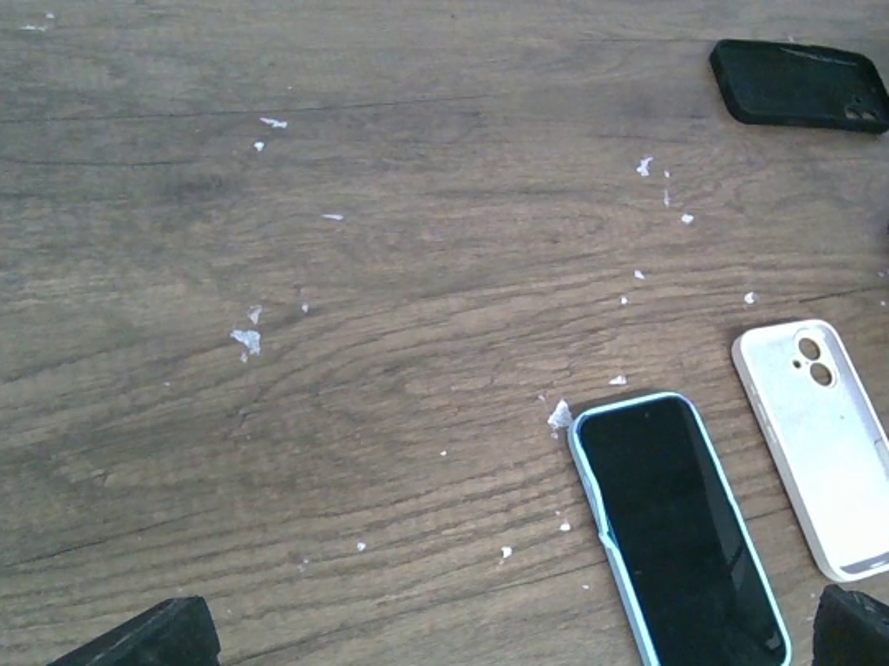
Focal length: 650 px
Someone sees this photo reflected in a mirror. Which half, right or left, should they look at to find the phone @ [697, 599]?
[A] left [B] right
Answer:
A
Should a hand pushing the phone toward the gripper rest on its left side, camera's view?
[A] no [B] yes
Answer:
A
